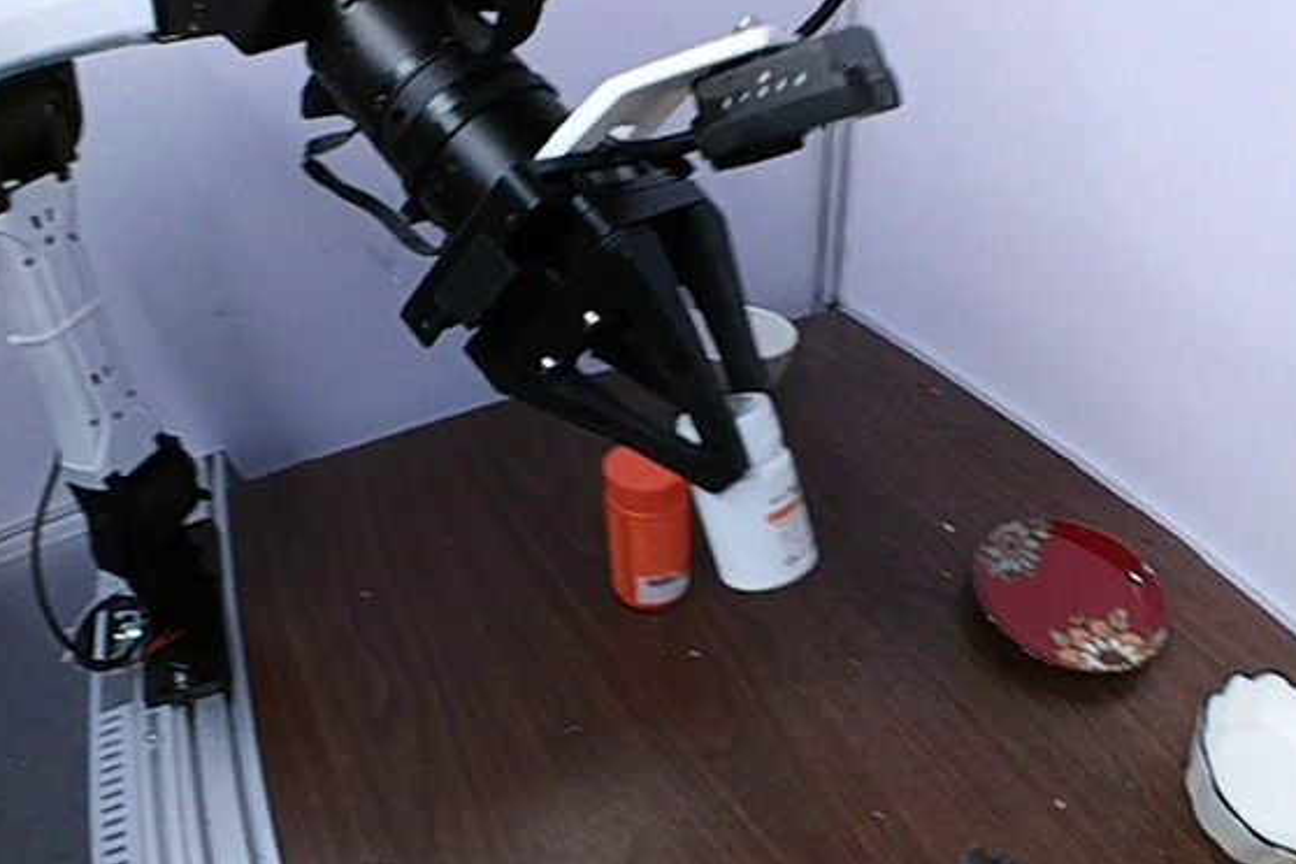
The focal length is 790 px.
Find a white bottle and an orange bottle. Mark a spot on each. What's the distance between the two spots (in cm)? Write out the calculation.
White bottle: at (758, 523), depth ~ 24.1 cm
Orange bottle: at (649, 512), depth ~ 48.4 cm
Offset in the image plane ~ 4.0 cm
Depth offset = 48.4 - 24.1 = 24.3 cm
Straight-line distance = sqrt(offset in the image plane**2 + depth offset**2) = sqrt(4.0**2 + 24.3**2) = 24.6 cm
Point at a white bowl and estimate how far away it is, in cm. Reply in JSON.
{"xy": [1278, 779], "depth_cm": 37.8}
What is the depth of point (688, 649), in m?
0.510
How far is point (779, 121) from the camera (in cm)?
18.2
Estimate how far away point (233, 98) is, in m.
0.538
